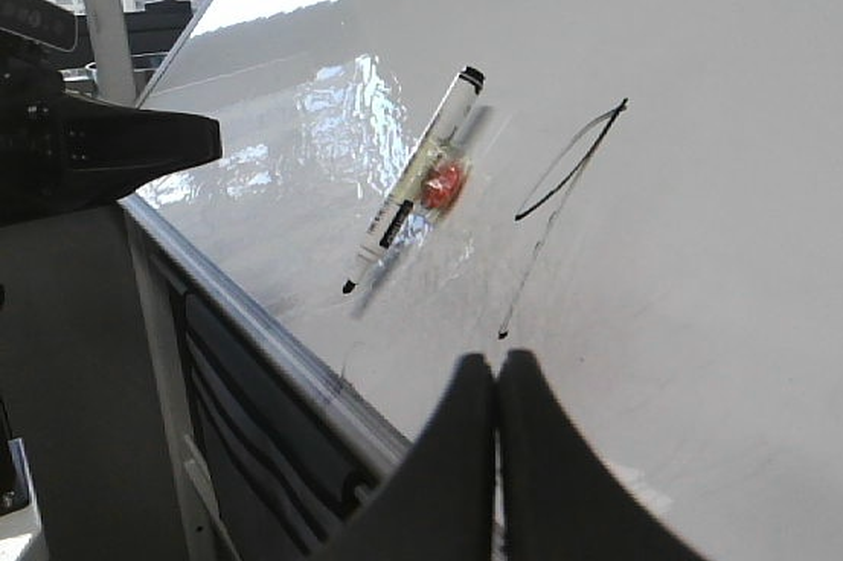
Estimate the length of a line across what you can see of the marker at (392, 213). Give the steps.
Actual size ≈ 14.8 cm
Edges: (346, 293), (477, 69)
Apparent size = √((477 − 346)² + (293 − 69)²) = 259 px
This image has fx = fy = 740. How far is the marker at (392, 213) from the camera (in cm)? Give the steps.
Depth = focal length × actual size ÷ apparent size = 740 × 14.8 ÷ 259 = 42.3 cm
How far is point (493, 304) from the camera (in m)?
0.345
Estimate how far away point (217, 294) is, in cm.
52.9
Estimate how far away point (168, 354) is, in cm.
96.8
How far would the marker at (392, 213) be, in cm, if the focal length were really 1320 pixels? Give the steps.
Depth = focal length × actual size ÷ apparent size = 1320 × 14.8 ÷ 259 = 75.4 cm
